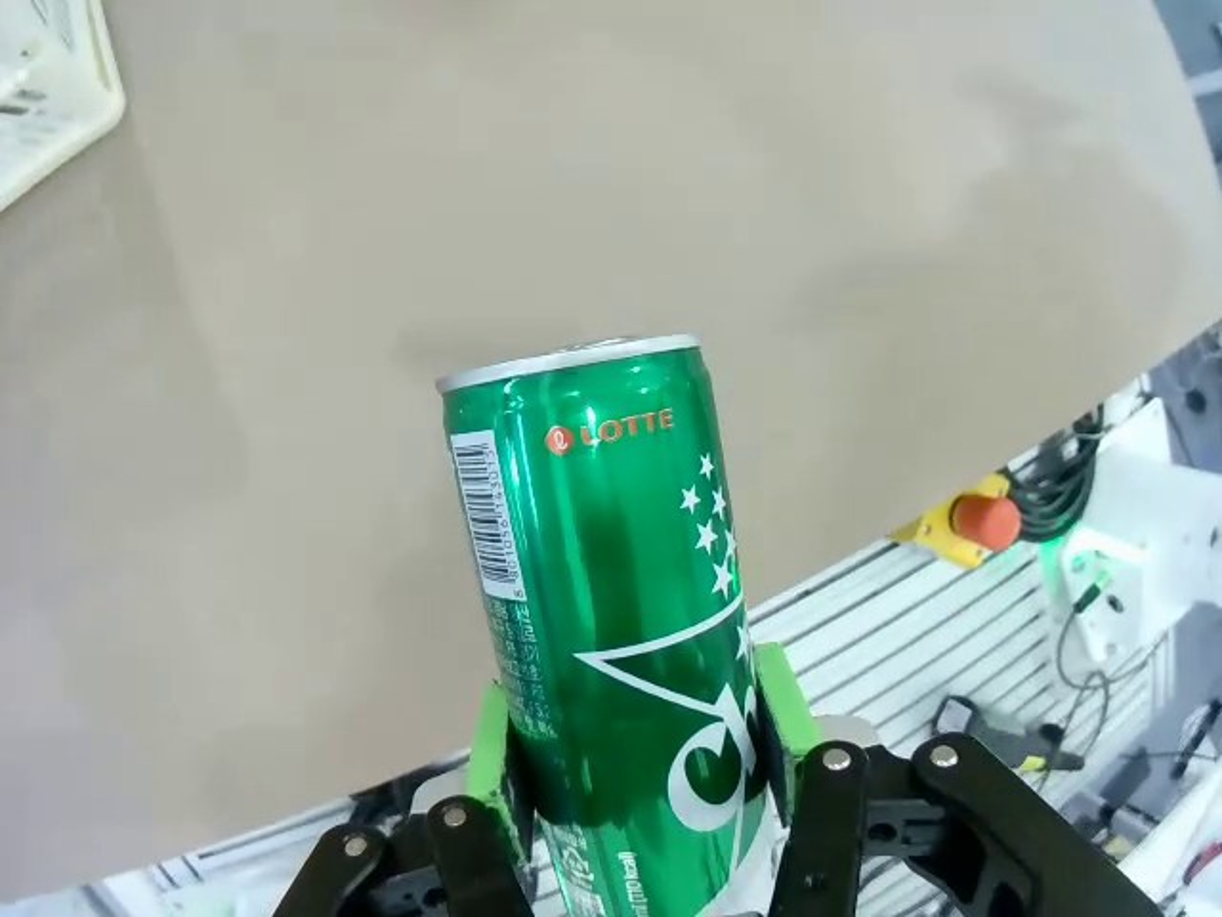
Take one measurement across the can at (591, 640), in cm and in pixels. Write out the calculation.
Actual span ≈ 4.5 cm
Edge pixels: (497, 658), (745, 612)
Span in pixels = √((745 - 497)² + (658 - 612)²) = 252 px
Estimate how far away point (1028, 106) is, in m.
0.37
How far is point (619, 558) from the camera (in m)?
0.11
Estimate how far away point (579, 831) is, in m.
0.12
